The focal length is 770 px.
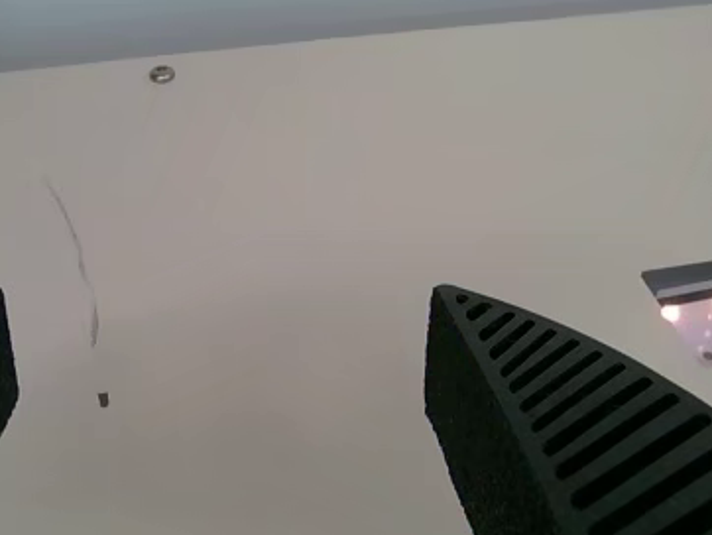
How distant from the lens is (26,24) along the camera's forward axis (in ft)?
1.415

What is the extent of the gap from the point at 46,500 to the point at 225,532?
2.45 inches

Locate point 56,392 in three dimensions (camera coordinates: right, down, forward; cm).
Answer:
(-11.2, 4.7, 27.5)

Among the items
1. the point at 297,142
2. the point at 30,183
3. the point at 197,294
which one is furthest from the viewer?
the point at 297,142

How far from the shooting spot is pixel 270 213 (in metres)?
0.347

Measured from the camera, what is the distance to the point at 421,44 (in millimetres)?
449

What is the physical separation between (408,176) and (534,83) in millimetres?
107

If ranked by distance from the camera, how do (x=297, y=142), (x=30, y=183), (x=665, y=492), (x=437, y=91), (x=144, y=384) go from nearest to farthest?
(x=665, y=492) < (x=144, y=384) < (x=30, y=183) < (x=297, y=142) < (x=437, y=91)

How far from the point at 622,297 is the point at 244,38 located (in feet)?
0.903

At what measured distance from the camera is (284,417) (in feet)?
0.915

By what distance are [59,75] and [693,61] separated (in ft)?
1.155

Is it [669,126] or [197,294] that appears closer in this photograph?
[197,294]

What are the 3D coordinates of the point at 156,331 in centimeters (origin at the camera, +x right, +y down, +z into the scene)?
(-7.9, 2.5, 29.8)

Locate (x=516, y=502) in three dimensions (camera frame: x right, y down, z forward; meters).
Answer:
(0.020, 0.029, 0.097)

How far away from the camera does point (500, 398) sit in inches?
4.08

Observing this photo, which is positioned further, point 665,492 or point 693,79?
point 693,79

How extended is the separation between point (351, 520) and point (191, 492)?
0.180ft

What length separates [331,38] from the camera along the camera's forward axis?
0.491m

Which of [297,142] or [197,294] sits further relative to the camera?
[297,142]

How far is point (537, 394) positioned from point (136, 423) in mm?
200

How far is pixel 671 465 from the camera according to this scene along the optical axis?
8.9cm

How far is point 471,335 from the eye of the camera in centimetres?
11.8

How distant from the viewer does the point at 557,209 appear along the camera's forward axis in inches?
14.43
